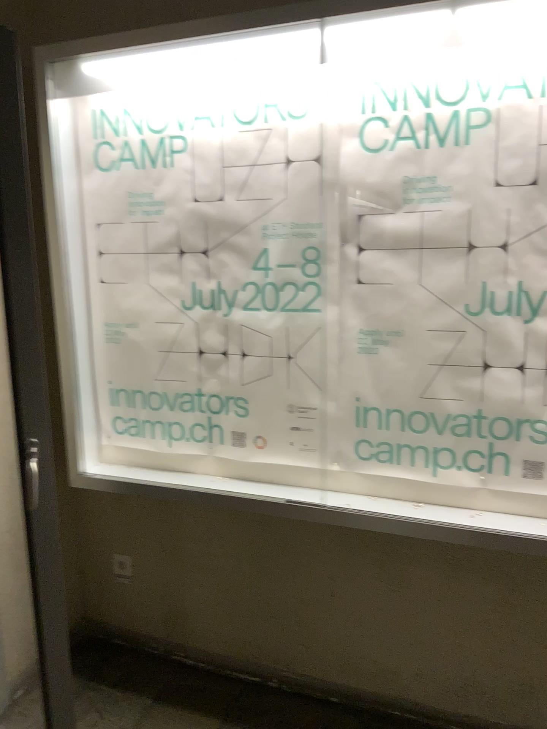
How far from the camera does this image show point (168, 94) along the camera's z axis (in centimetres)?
193

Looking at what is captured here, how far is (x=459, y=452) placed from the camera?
1.82m

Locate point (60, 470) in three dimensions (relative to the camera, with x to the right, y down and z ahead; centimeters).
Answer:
(-72, 38, 205)

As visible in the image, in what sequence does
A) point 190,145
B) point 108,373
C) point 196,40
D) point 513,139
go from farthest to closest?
point 108,373 > point 190,145 > point 196,40 > point 513,139

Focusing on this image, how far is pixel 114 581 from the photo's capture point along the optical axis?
244 centimetres

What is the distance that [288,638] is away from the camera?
86.2 inches

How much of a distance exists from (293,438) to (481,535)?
2.11 feet

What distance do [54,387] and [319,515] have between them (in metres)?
0.90

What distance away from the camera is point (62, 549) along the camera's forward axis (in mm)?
2459

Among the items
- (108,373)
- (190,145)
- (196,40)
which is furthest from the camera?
(108,373)

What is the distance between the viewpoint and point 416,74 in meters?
1.69

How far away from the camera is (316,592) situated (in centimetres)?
212

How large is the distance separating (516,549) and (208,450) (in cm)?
104

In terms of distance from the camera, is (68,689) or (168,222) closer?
(68,689)

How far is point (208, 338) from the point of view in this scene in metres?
2.06

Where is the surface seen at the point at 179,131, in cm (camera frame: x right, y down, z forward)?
(-30, -73, 198)

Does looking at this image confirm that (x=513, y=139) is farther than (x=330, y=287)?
No

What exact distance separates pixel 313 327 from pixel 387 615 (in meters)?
0.99

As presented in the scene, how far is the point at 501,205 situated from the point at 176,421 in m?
1.27

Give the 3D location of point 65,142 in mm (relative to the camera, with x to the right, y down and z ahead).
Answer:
(-728, -754, 2143)

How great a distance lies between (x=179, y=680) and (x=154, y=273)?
1502 mm

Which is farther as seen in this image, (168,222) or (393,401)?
(168,222)

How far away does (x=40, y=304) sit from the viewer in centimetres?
161
